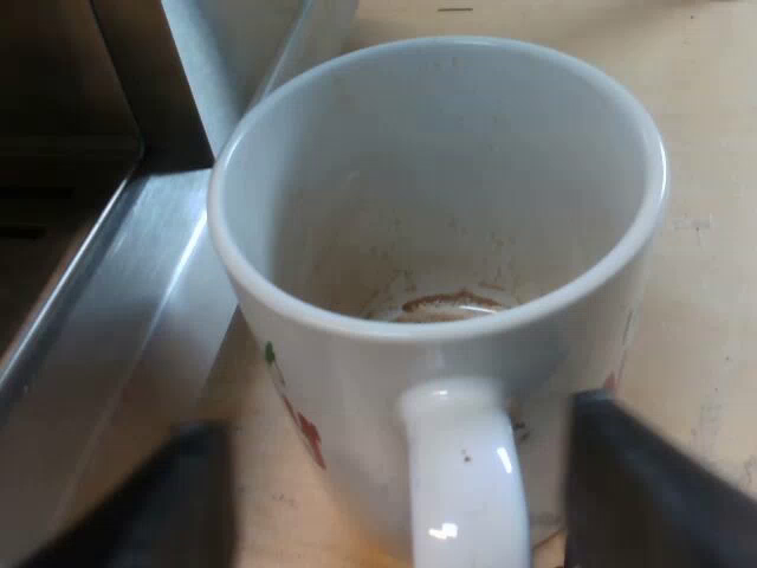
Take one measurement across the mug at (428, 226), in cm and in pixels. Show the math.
True span ≈ 10.9 cm
Edge pixels: (351, 506), (480, 38)
Apparent span = √((480 − 351)² + (506 − 38)²) = 485 px
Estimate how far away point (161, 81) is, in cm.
18.9
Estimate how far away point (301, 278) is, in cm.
17.3
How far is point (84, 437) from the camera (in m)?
0.154
